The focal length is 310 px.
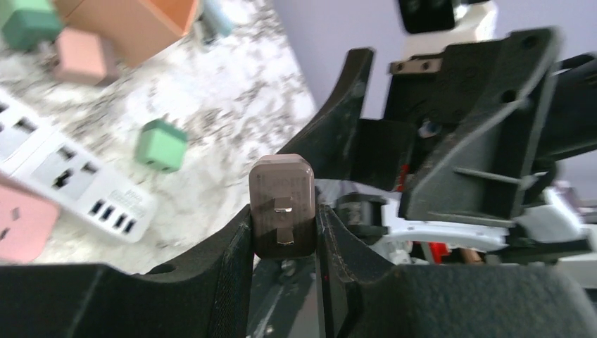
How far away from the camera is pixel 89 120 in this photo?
0.921ft

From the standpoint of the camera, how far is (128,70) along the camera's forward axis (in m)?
0.324

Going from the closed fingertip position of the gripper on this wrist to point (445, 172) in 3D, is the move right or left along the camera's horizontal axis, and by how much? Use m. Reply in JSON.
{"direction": "right", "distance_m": 0.069}

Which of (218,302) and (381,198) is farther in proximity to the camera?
(381,198)

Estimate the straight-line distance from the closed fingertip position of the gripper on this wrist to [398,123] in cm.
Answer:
10.7

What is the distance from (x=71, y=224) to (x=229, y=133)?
0.753ft

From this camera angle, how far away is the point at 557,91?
0.204 meters

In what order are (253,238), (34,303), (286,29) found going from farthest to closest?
1. (286,29)
2. (253,238)
3. (34,303)

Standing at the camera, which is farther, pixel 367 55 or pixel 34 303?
pixel 367 55

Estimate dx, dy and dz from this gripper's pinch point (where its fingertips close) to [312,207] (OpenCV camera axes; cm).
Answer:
(1.2, -0.4, -2.3)

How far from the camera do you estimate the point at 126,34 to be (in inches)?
11.15

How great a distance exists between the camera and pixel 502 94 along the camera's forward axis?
5.81 inches

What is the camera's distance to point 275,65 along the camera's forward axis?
0.587 metres

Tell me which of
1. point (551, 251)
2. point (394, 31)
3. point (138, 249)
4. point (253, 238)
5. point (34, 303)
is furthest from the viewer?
point (394, 31)

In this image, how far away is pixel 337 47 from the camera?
0.660 metres

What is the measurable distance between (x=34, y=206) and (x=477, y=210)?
0.286 metres

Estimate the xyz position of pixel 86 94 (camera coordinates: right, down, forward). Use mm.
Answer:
(-202, -74, 283)

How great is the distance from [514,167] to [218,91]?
381 millimetres

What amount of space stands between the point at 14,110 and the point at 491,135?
0.306 metres

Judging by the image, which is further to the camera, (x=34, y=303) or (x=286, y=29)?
(x=286, y=29)

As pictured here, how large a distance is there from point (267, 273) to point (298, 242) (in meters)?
0.352

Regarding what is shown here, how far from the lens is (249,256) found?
11.2 cm

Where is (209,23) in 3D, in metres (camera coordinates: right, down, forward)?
(-0.124, -0.201, 0.409)

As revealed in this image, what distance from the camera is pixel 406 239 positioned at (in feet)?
1.590

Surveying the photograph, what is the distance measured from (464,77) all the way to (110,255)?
31.7cm

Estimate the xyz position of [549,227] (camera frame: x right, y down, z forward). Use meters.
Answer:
(0.331, 0.073, 0.402)

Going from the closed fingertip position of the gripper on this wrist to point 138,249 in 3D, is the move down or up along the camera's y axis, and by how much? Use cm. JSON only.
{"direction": "down", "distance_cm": 5.7}
